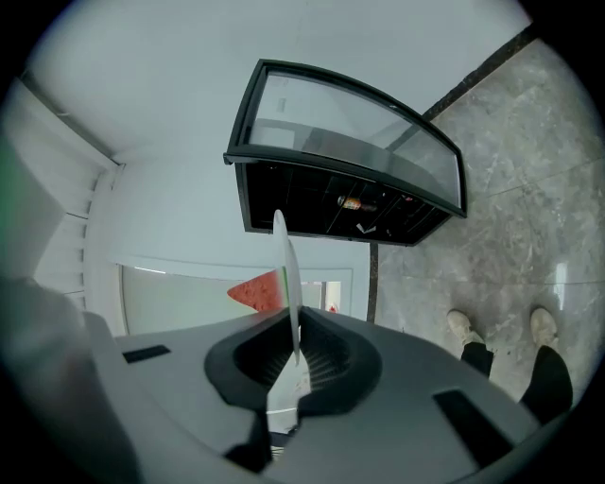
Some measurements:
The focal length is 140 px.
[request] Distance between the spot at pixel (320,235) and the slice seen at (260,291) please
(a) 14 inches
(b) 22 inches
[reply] b
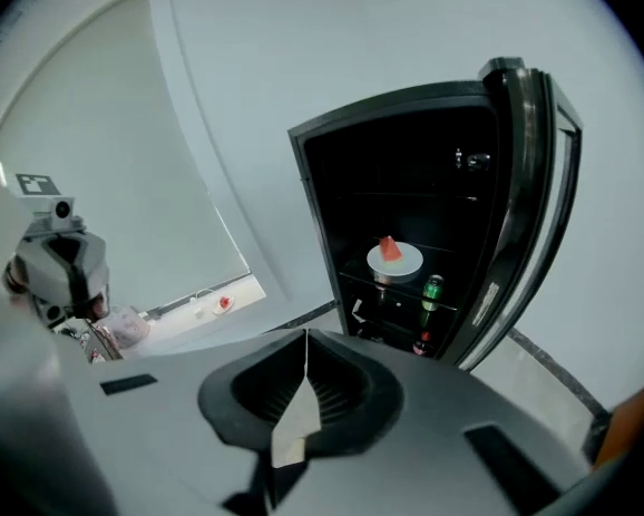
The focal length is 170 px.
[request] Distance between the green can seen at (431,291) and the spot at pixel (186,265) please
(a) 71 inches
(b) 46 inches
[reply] b
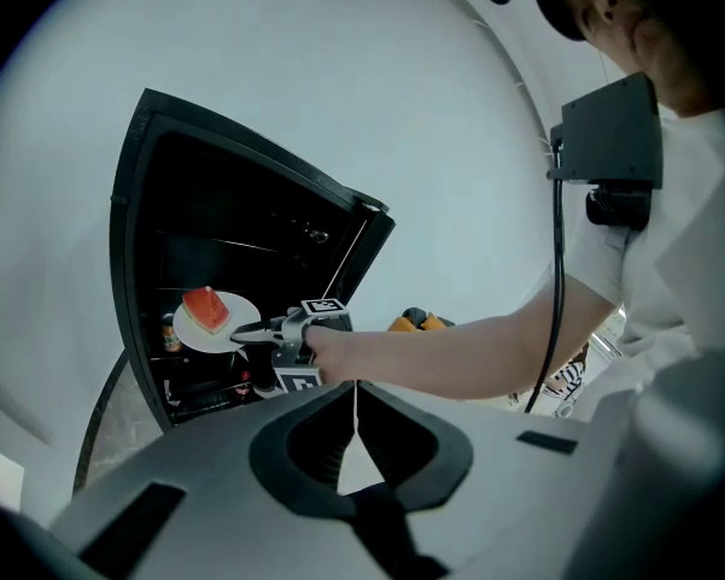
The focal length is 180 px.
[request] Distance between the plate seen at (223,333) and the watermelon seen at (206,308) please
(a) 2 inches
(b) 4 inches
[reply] a
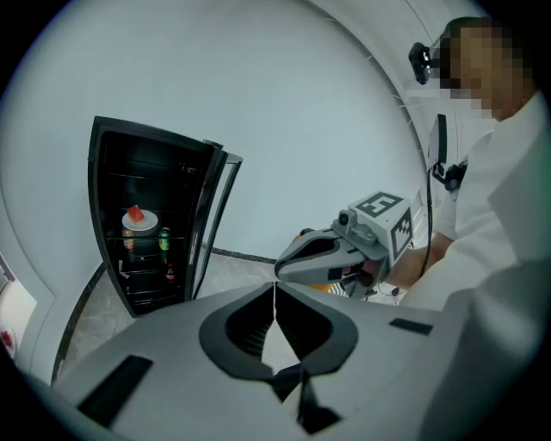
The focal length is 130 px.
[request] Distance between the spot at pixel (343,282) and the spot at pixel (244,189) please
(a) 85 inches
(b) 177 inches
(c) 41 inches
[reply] c
